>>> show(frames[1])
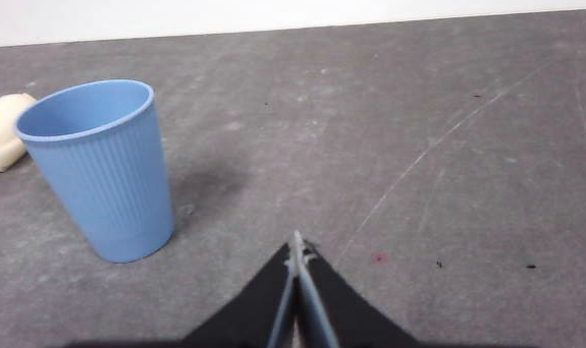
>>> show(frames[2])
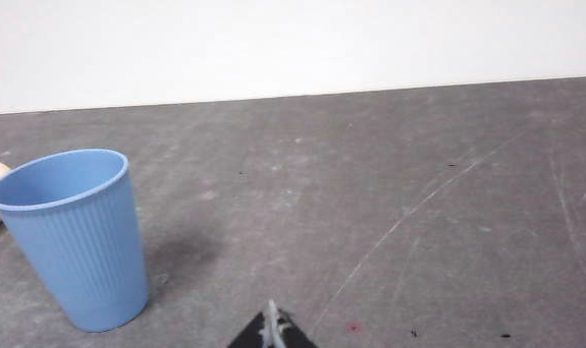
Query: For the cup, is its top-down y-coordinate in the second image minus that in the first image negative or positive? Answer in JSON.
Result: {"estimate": "positive"}
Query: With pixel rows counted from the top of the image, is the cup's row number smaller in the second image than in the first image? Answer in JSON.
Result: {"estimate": "no"}
